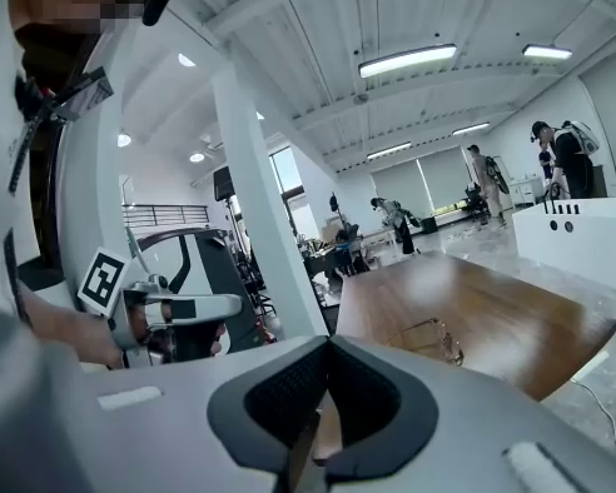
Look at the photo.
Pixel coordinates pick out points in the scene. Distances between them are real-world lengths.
1. Between pixel (467,357) and pixel (348,163), what's the distance? Tell me briefly.
Somewhere around 4.91 m.
2. Between pixel (215,290) and pixel (448,159), what's the distance? Tell me briefly.
Somewhere around 5.33 m.
3. Between pixel (254,187) and pixel (472,254), what's the distance? Tell me briefly.
Somewhere around 3.11 m.
4. What is the depth value of pixel (467,357)? Tell me briefly.
Around 0.26 m.
